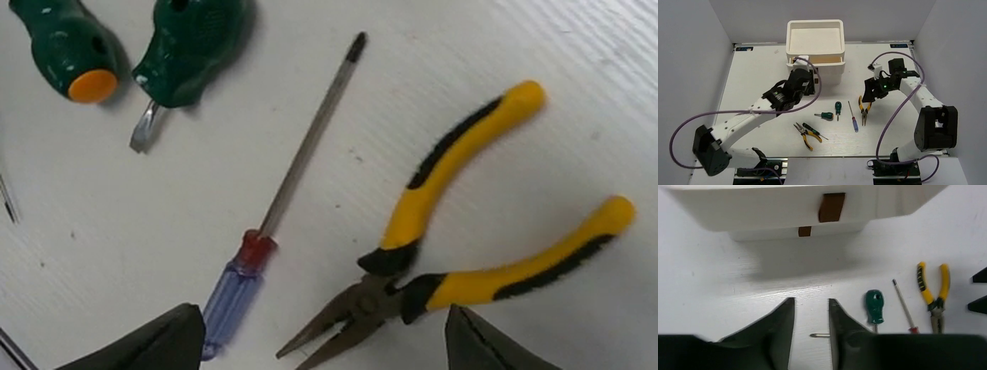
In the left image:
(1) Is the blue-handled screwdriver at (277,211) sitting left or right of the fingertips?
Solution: The answer is left.
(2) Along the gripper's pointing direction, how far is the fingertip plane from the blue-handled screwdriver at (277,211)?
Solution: Looks like 9.5 cm.
